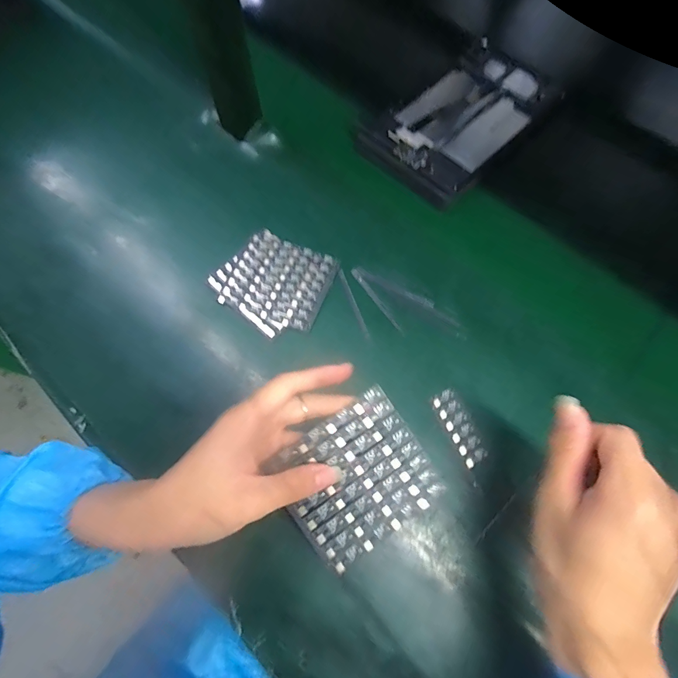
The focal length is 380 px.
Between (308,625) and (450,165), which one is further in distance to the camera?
(450,165)

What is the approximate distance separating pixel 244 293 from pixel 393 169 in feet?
0.758

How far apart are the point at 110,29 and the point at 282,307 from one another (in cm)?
75.0

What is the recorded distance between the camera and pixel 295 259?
421mm

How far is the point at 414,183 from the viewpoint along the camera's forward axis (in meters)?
0.443

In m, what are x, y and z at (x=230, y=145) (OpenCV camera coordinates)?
(-0.138, -0.246, 0.477)

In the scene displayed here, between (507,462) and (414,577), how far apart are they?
0.416ft

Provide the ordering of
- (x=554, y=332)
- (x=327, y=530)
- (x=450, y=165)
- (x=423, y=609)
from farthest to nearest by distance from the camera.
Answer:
(x=450, y=165) > (x=554, y=332) > (x=423, y=609) > (x=327, y=530)

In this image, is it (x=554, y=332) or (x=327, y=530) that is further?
(x=554, y=332)

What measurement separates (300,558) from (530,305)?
1.123 ft

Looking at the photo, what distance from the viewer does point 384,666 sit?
0.289m

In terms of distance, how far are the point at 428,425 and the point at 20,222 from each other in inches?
21.28

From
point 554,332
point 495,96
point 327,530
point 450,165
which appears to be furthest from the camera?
point 495,96

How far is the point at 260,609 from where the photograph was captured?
304mm

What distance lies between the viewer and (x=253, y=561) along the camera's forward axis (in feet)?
1.036

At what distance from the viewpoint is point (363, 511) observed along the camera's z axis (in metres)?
0.276

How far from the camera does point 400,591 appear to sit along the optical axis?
30.8 cm

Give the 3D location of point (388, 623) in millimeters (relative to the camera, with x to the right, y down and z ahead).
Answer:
(40, 228, 300)

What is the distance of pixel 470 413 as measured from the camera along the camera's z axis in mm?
360

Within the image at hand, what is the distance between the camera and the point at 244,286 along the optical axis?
40.9 cm

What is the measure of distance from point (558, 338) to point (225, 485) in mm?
353

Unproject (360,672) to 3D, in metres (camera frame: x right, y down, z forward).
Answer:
(0.017, 0.256, 0.288)

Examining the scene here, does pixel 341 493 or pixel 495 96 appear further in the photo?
pixel 495 96
